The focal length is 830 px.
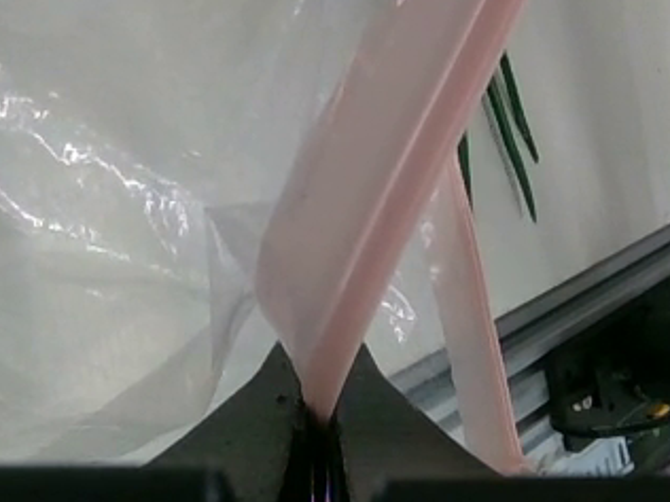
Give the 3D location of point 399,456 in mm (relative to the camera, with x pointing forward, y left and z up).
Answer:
(84, -6, -21)

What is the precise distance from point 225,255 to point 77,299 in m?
0.072

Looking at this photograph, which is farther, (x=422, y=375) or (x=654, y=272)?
(x=654, y=272)

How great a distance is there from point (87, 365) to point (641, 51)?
1.541ft

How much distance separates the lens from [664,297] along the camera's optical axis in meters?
0.613

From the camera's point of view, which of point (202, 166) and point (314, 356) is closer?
point (314, 356)

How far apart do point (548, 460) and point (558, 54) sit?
0.876 feet

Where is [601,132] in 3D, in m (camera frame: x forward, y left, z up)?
(0.583, -0.186, 0.085)

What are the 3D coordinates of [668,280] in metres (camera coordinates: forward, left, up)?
(0.621, -0.248, -0.021)

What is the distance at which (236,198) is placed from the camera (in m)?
0.390

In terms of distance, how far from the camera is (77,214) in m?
0.346

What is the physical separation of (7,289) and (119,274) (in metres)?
0.048

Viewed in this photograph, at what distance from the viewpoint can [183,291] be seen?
0.376 metres

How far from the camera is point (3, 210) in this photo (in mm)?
327

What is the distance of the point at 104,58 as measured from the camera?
356 mm

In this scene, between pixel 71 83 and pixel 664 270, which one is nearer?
pixel 71 83

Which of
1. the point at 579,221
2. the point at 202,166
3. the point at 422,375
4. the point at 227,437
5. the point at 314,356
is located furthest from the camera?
the point at 579,221

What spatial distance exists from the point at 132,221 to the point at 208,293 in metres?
0.049

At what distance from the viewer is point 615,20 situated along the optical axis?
1.951ft

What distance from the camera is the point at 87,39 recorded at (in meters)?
0.351

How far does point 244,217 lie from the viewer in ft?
1.277

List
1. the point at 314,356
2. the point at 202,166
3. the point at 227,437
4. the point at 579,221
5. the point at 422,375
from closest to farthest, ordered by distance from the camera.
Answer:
the point at 227,437 < the point at 314,356 < the point at 202,166 < the point at 422,375 < the point at 579,221

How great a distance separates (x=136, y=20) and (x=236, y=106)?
0.061m
